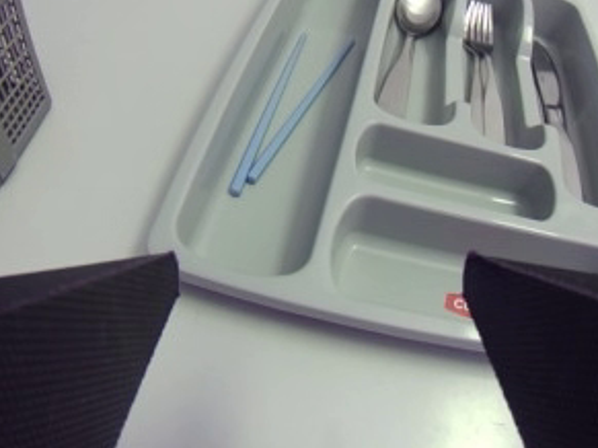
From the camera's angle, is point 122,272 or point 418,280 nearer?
point 122,272

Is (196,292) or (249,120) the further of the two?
(249,120)

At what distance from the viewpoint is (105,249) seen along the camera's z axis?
0.261 metres

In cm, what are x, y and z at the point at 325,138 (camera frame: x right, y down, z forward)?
(1.8, -5.9, 31.8)

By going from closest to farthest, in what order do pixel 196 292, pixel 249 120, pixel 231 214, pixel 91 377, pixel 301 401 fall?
1. pixel 91 377
2. pixel 301 401
3. pixel 196 292
4. pixel 231 214
5. pixel 249 120

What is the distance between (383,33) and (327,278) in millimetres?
186

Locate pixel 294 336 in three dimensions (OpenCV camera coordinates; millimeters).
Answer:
(-3, 60, 244)

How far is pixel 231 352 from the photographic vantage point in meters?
0.236

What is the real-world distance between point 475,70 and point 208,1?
259mm

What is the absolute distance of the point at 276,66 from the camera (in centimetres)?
35.1

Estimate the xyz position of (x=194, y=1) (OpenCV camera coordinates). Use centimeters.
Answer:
(-10.5, -21.2, 40.8)

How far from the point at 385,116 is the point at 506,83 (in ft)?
0.514

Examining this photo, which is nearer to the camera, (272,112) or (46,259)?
(46,259)

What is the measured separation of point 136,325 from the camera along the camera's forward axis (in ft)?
0.283

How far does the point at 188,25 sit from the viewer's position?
38.4 centimetres

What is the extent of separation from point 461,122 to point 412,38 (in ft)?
0.507

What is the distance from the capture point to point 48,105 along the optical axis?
30.6 cm

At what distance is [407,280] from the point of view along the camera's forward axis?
0.857 feet

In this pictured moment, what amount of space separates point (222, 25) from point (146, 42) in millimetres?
70

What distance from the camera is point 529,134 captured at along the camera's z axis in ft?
0.977

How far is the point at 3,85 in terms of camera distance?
247mm

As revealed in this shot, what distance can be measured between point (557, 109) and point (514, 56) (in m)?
0.060

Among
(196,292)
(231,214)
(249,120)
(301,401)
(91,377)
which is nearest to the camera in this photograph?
(91,377)
